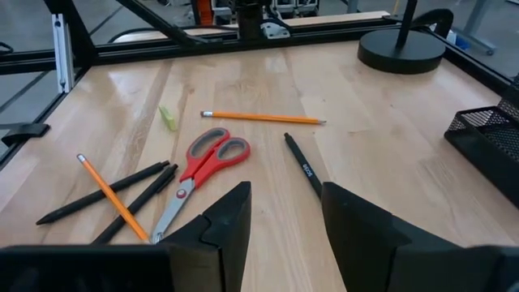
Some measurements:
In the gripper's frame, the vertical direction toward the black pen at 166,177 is down.
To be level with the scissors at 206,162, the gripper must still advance 7.7 inches.
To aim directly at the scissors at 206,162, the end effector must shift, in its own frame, down.
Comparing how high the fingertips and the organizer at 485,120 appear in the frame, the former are lower.
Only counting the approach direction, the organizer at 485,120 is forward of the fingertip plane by 8.7 inches.
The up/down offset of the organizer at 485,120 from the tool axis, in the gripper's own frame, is 1.1 inches down.
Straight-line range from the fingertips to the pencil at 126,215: 8.5 inches.
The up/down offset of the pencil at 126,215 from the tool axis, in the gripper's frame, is 4.0 inches down.
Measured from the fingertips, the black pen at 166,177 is 9.2 inches away.
